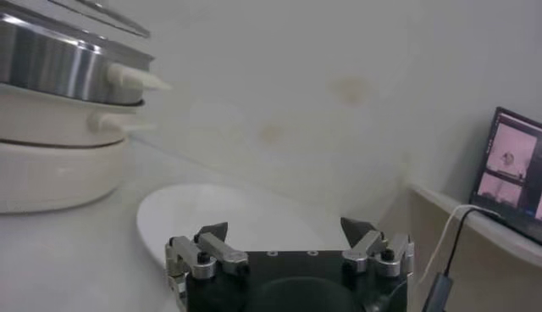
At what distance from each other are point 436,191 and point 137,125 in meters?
0.763

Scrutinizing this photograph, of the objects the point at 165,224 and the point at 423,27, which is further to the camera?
the point at 423,27

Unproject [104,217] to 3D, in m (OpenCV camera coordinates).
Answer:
(-0.229, 0.076, 0.377)

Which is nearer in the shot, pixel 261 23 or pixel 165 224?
pixel 165 224

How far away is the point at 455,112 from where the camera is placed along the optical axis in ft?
2.401

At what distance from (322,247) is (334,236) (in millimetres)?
99

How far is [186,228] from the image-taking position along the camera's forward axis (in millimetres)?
409

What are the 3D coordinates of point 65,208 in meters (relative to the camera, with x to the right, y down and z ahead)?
(-0.273, 0.062, 0.364)

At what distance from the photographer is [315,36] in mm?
688

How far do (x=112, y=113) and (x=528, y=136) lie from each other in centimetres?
91.5

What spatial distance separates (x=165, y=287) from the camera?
0.976 ft

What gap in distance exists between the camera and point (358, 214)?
779 millimetres

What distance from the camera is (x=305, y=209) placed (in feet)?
2.331

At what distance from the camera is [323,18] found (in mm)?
680

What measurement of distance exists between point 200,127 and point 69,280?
1.640 ft

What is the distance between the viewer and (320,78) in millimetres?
707
